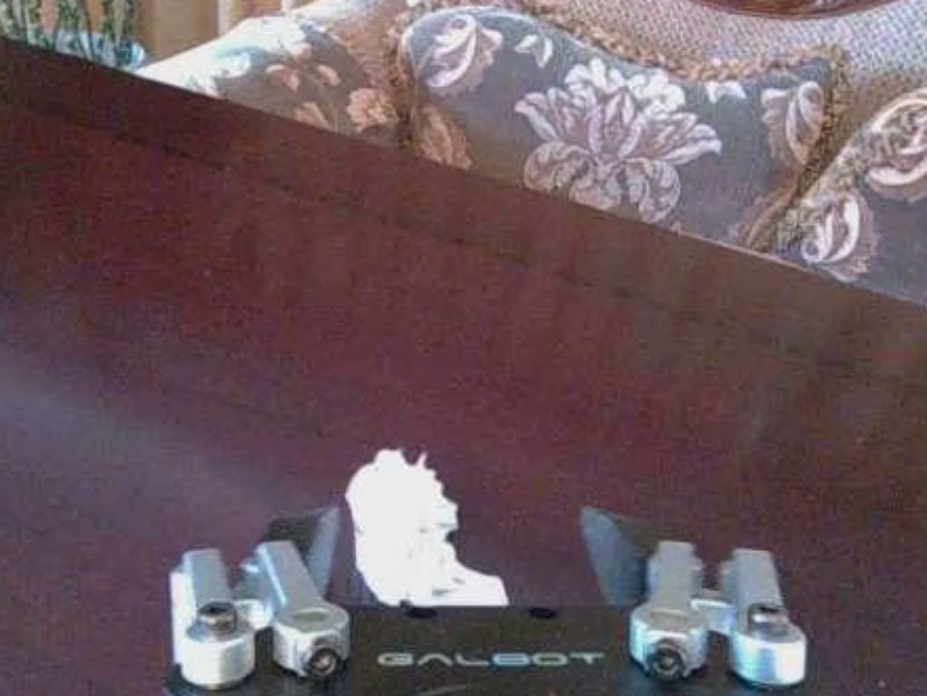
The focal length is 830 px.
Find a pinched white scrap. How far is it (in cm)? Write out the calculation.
Pixel: (401, 507)
Edges: (362, 576), (456, 519)
Apparent span = sqrt((456 - 362)^2 + (576 - 519)^2) = 110 px
Actual span ≈ 3.2 cm
Distance from the camera = focal length * actual span / apparent span = 830 * 3.2 / 110 = 24.1 cm
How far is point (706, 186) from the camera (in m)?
1.264
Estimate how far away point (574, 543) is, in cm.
24.5
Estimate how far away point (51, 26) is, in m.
1.829
